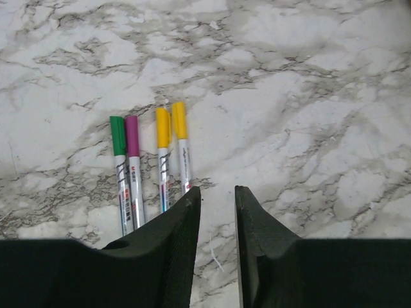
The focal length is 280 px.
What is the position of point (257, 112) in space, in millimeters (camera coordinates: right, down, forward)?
(59, -48, 313)

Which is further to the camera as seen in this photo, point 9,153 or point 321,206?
point 321,206

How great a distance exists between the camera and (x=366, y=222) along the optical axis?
0.995 feet

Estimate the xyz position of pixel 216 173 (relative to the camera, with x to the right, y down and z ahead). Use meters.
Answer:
(0.013, 0.021, 0.294)

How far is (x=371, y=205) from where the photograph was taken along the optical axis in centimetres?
30.8

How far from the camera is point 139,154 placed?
0.283 m

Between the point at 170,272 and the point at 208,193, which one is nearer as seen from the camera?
the point at 170,272

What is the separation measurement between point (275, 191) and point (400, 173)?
0.544 ft

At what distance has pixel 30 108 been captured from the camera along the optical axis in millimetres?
286

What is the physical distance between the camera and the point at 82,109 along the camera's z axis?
29.1 cm

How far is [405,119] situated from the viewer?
0.335m

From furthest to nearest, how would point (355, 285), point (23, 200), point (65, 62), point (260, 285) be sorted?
1. point (65, 62)
2. point (23, 200)
3. point (260, 285)
4. point (355, 285)

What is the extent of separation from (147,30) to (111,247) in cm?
29.1

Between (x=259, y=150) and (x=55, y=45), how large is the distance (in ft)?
0.782

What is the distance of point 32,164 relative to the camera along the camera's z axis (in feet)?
0.907

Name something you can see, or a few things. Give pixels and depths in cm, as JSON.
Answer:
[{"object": "table", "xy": [342, 128], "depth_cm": 32.2}]

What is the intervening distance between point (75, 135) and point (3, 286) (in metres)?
0.277

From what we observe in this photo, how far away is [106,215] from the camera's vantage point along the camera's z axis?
0.275 metres
